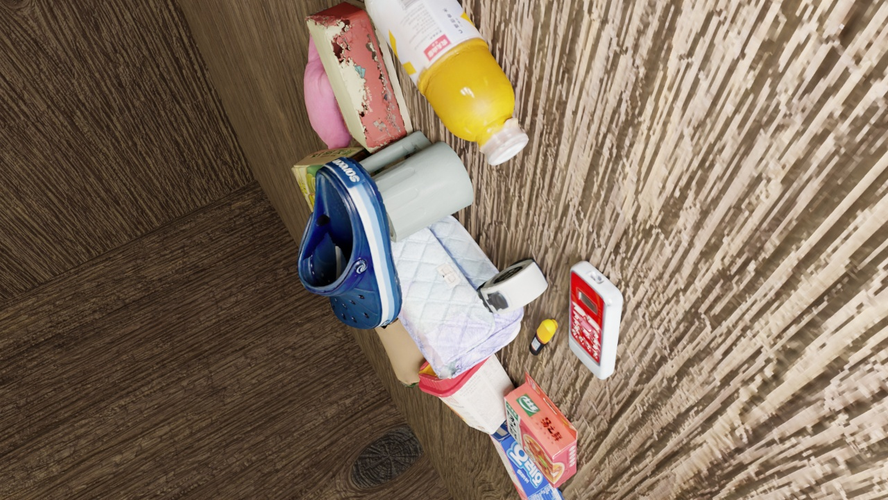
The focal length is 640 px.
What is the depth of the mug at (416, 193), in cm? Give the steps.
Edge pixels: (382, 202), (462, 162)
Real span across the view ≈ 10.5 cm
Span in the image = √((462 - 382)² + (202 - 162)²) = 89 px
Depth = focal length × real span / span in the image = 640 × 10.5 / 89 = 75.5 cm
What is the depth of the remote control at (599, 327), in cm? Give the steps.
Edge pixels: (598, 269), (594, 375)
Real span across the view ≈ 9.8 cm
Span in the image = √((598 - 594)² + (375 - 269)²) = 106 px
Depth = focal length × real span / span in the image = 640 × 9.8 / 106 = 59.2 cm
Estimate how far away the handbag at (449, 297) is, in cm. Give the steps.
Edge pixels: (410, 236), (487, 358)
Real span across the view ≈ 17.9 cm
Span in the image = √((487 - 410)² + (358 - 236)²) = 144 px
Depth = focal length × real span / span in the image = 640 × 17.9 / 144 = 79.6 cm
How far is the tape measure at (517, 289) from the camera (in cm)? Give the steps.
Edge pixels: (485, 305), (541, 270)
Real span across the view ≈ 6.8 cm
Span in the image = √((541 - 485)² + (305 - 270)²) = 66 px
Depth = focal length × real span / span in the image = 640 × 6.8 / 66 = 65.9 cm
